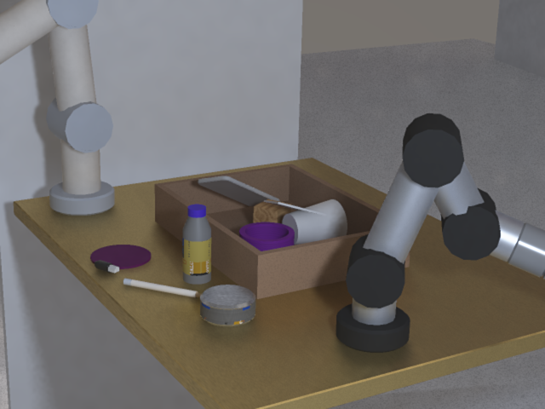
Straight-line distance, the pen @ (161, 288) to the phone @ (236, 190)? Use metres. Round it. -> 0.3
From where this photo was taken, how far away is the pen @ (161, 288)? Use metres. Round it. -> 1.7
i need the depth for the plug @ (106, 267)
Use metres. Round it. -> 1.8
